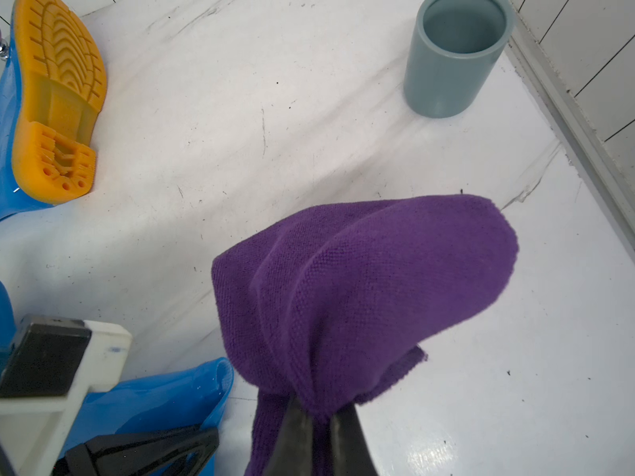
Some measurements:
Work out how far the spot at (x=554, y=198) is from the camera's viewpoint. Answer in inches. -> Depth: 9.4 inches.
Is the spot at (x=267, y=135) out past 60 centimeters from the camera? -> nope
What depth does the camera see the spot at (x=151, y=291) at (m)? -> About 0.275 meters.
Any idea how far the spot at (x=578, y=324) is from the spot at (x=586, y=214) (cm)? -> About 9.2 centimeters apart.
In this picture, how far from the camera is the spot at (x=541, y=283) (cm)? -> 22.2 centimeters, roughly.
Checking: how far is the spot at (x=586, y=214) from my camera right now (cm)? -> 23.1 centimeters or so.
